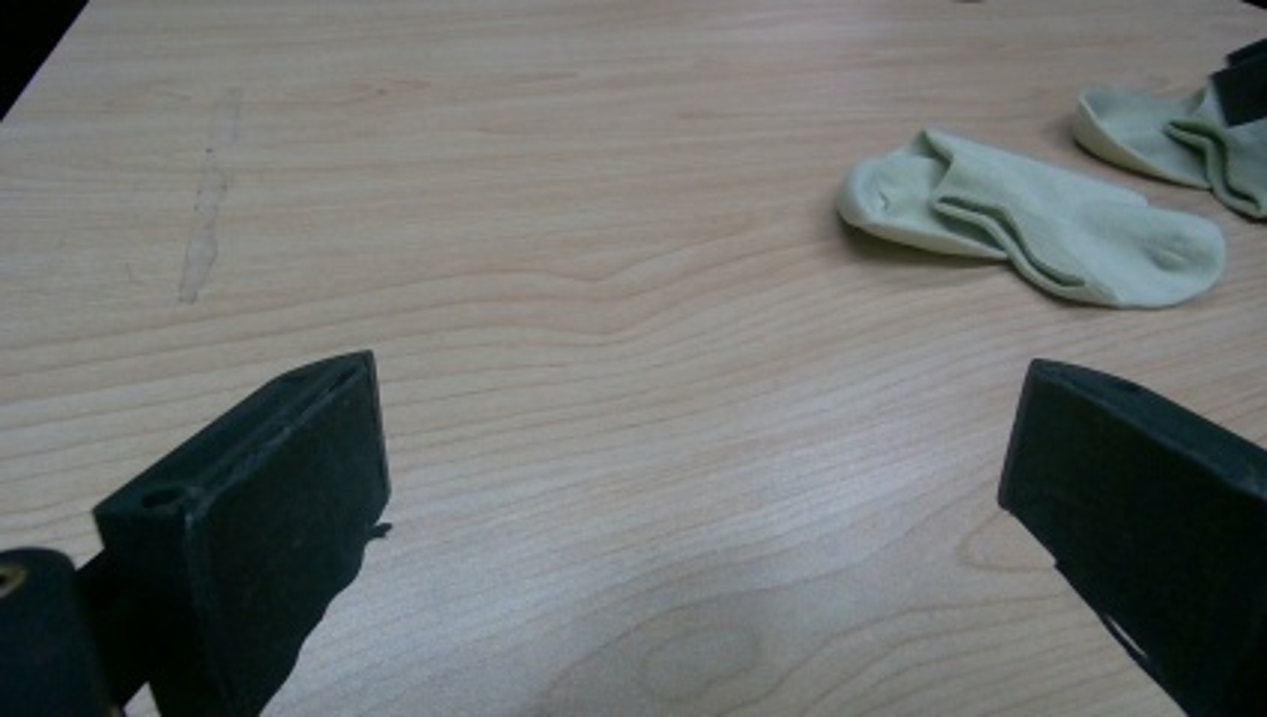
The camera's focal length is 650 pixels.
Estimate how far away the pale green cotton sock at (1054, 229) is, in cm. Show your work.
True span ≈ 12.7 cm
Edge pixels: (859, 166), (1214, 282)
Span in the image = √((1214 − 859)² + (282 − 166)²) = 373 px
Depth = focal length × true span ÷ span in the image = 650 × 12.7 ÷ 373 = 22.1 cm
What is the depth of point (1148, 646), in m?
0.070
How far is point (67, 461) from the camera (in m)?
0.149
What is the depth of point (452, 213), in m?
0.233
